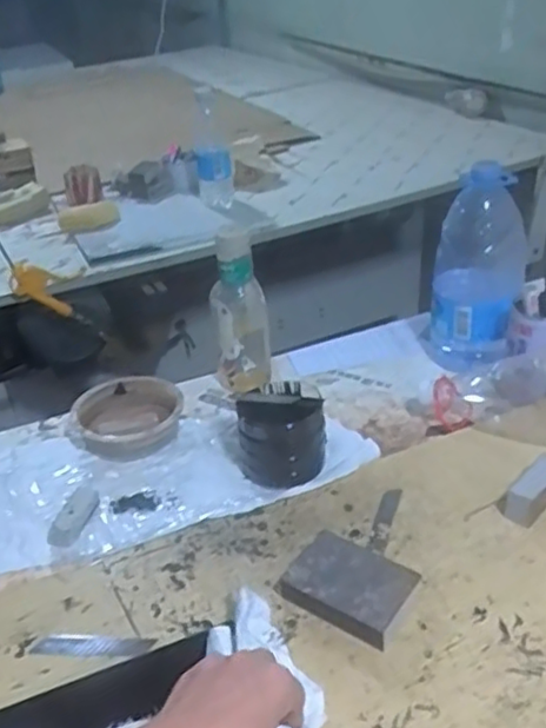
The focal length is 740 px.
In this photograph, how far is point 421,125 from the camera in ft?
6.136

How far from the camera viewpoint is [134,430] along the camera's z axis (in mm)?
849

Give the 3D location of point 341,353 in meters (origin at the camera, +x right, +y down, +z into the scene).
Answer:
(0.094, -0.013, 1.022)

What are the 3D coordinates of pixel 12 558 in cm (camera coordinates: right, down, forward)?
(-26.1, 19.5, 72.5)

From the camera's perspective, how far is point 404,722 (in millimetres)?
533

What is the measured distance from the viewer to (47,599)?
2.144 feet

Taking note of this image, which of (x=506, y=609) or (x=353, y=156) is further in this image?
(x=353, y=156)

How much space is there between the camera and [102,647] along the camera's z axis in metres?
0.605

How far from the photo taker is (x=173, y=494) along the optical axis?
0.785m

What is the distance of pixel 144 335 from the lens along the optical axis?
1.820 meters

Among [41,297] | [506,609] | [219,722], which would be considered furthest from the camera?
[41,297]

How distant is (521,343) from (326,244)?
1.151 meters

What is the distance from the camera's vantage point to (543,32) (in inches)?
65.02

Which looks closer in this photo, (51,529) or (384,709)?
(384,709)

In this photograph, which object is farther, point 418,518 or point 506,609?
point 418,518

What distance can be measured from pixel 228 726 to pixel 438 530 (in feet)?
1.099

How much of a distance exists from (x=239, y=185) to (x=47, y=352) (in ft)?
1.718

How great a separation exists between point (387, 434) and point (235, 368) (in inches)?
8.23

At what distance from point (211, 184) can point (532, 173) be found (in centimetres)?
72.0

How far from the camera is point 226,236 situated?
87.2cm

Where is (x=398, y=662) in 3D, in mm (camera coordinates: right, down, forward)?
(99, 235, 575)

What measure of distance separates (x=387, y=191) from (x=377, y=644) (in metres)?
1.135

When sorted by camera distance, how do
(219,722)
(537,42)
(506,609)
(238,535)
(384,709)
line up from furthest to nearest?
(537,42) → (238,535) → (506,609) → (384,709) → (219,722)
